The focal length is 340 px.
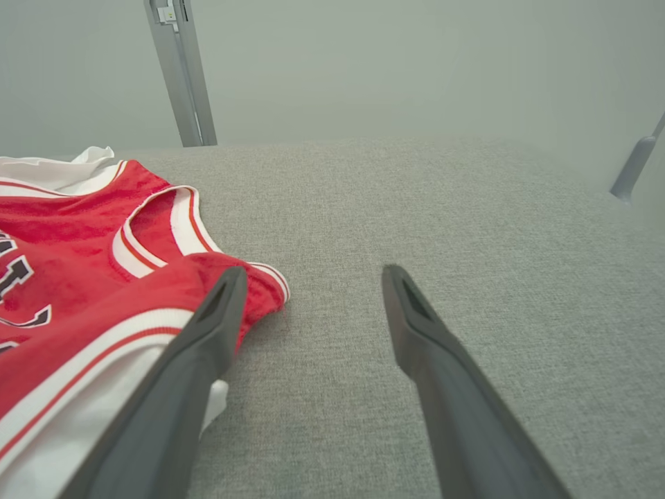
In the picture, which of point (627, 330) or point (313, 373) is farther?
point (627, 330)

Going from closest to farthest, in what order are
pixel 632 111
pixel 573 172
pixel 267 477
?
pixel 267 477, pixel 573 172, pixel 632 111

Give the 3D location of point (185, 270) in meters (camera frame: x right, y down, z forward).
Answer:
(-0.065, 0.010, 0.147)

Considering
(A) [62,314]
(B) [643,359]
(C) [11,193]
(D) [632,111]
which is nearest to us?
(A) [62,314]

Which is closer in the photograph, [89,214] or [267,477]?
[267,477]

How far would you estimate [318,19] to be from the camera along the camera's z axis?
23.20 inches

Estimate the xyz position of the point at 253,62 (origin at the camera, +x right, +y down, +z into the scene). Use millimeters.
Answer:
(-145, -348, 619)

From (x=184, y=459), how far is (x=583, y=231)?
1.031 feet

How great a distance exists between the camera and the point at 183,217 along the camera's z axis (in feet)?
0.830

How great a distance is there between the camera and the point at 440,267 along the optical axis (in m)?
0.233

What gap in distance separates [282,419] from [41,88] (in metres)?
0.784

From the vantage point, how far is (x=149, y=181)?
28.5 centimetres

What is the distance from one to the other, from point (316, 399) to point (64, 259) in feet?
0.526

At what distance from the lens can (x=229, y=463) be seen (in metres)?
0.142

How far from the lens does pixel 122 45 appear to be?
0.565 m

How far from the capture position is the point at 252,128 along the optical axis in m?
0.698

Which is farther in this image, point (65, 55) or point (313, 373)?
point (65, 55)

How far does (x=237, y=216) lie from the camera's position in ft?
0.880

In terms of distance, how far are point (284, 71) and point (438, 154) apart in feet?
1.316

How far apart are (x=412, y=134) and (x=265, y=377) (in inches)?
26.62

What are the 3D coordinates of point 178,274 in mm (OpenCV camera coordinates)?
(-67, 11, 143)

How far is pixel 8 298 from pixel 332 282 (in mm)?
187

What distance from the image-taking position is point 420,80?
2.196ft
